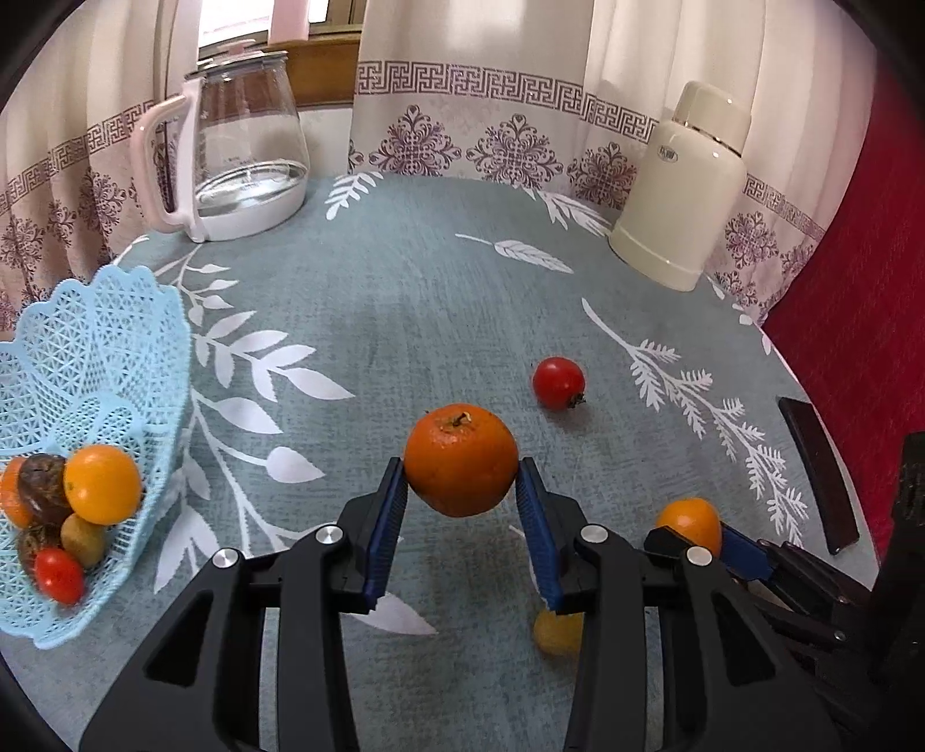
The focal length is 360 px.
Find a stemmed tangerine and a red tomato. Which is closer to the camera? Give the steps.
Stemmed tangerine: pixel (461, 459), depth ≈ 10.6 cm
Red tomato: pixel (558, 382), depth ≈ 18.6 cm
Depths: 10.6 < 18.6
Closer: stemmed tangerine
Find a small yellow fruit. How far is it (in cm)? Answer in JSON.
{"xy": [557, 633], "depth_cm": 10.2}
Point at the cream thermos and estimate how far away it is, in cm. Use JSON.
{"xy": [685, 185], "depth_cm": 27.2}
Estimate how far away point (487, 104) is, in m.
0.406
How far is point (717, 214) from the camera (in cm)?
28.4
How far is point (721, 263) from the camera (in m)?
0.632
